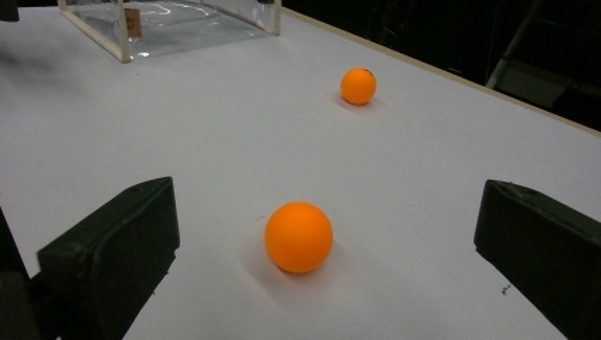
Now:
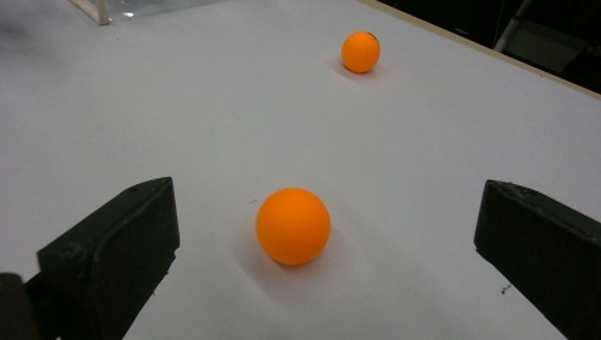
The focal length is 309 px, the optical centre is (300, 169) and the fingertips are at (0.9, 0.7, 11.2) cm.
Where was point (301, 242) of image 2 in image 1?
[305, 252]
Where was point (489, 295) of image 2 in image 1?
[488, 299]
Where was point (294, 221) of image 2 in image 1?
[300, 231]
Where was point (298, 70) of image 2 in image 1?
[301, 102]
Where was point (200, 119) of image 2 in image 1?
[210, 143]
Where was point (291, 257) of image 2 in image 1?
[296, 265]
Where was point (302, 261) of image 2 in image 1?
[307, 269]
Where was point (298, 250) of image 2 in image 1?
[303, 258]
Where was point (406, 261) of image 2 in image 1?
[405, 271]
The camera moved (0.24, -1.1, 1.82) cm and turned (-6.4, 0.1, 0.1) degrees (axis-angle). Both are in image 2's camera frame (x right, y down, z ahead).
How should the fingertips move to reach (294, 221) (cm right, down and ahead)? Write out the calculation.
In image 1: (300, 231)
Lens distortion: small
Corrected for the turn = (300, 231) rotated by (6.4, -0.1, -0.1) degrees = (300, 196)
Shift in y = 196 - 221 = -25 px
Pixels from centre = 196 - 169 = 27 px
Depth = (focal length * move down - pixels from centre * move ahead) / shift = (309 * (-1.1) - 27 * 1.82) / (-25) = (-339.9 - 49.14) / (-25) = -389.04 / (-25) = 15.6 cm
Right of the camera = (x - centre x) * depth / focal length = (294 - 300) * 15.6 / 309 = -0.3 cm
Down from the camera = (y - centre y) * depth / focal length = (221 - 169) * 15.6 / 309 = 2.6 cm
From the fingertips = (right, down, depth) - fingertips = (-0.3, 2.6, 15.6) - (0.9, 0.7, 11.2) = (-1.2, 1.9, 4.4) cm
Is that point where the fingertips would close? no
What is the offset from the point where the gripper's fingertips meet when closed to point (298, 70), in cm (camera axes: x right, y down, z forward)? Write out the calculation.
In image 1: (301, 102)
Lens distortion: small
Corrected for the turn = (301, 102) rotated by (6.4, -0.1, -0.1) degrees = (300, 65)
Shift in y = 65 - 70 = -5 px, too small to triangulate
Depth by eye ≈ 31.3 cm
Right of the camera = (x - centre x) * depth / focal length = (298 - 300) * 31.3 / 309 = -0.2 cm
Down from the camera = (y - centre y) * depth / focal length = (70 - 169) * 31.3 / 309 = -10.0 cm
From the fingertips = (right, down, depth) - fingertips = (-0.2, -10.0, 31.3) - (0.9, 0.7, 11.2) = (-1.1, -10.7, 20.1) cm
Is that point where the fingertips would close? no
